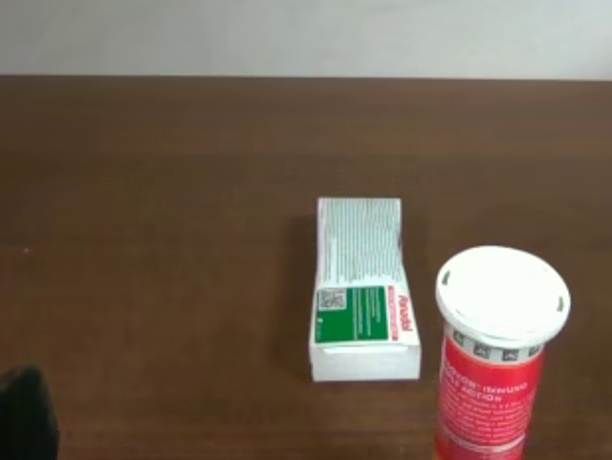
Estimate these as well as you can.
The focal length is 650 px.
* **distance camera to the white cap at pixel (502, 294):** 16.2 cm
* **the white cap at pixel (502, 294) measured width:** 3.3 cm
